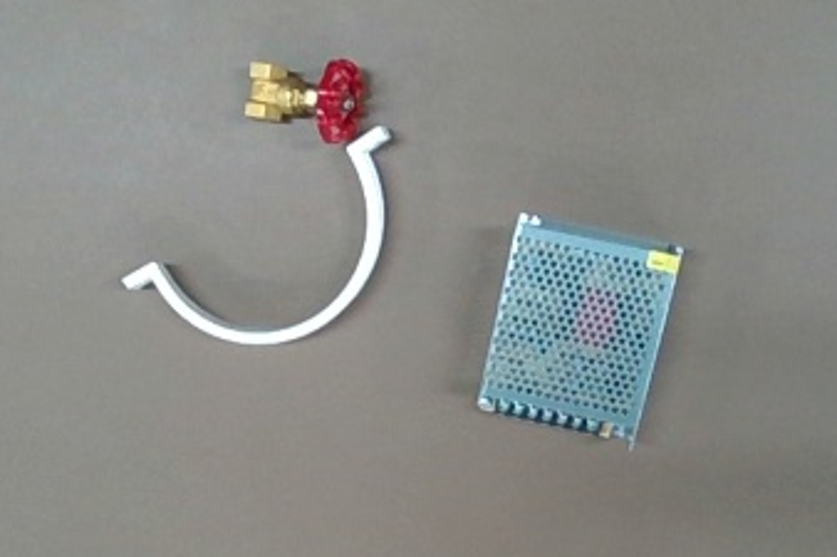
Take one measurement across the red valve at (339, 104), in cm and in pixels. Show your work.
Actual size ~ 5.0 cm
Edge pixels: (336, 143), (344, 59)
Apparent size = sqrt((344 - 336)**2 + (143 - 59)**2) = 84 px
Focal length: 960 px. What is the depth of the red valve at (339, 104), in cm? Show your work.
Depth = focal length * actual size / apparent size = 960 * 5.0 / 84 = 57.1 cm
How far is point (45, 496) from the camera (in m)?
0.69
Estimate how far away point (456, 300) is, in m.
0.63
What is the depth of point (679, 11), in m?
0.59
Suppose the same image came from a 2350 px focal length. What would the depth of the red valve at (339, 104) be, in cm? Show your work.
Depth = focal length * actual size / apparent size = 2350 * 5.0 / 84 = 139.9 cm
